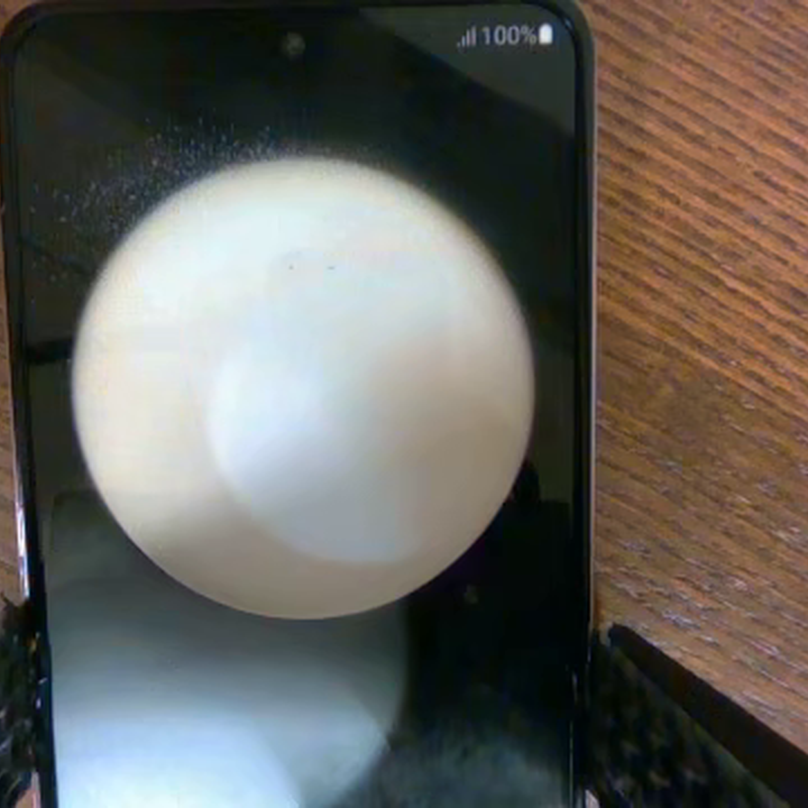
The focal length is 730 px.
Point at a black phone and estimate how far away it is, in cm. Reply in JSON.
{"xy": [405, 703], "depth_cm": 9.1}
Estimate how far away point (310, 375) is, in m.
0.085
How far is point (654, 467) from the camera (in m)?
0.104
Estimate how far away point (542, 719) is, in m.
0.092
